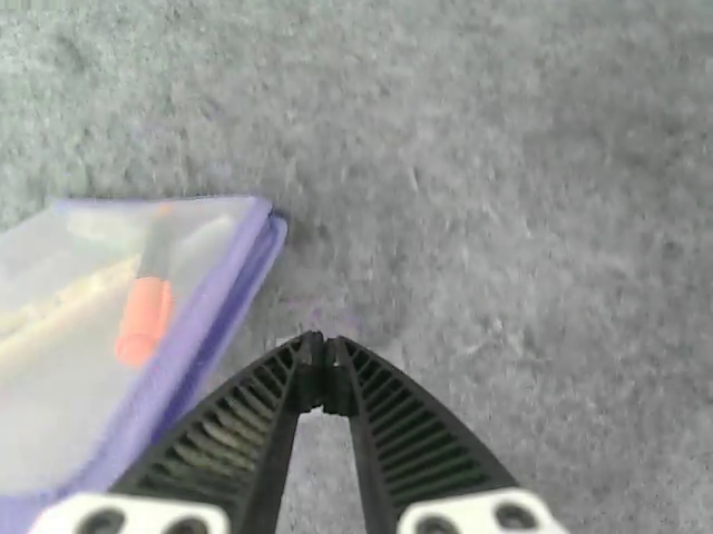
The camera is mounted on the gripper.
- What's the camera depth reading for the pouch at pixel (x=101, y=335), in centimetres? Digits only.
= 28.0
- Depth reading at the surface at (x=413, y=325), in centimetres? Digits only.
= 27.9
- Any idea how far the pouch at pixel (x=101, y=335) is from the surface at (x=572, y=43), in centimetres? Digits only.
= 29.3
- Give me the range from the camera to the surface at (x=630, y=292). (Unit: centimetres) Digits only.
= 26.3
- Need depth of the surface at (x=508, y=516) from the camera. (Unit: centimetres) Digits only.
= 7.5
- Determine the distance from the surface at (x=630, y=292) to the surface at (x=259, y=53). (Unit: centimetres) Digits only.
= 23.5
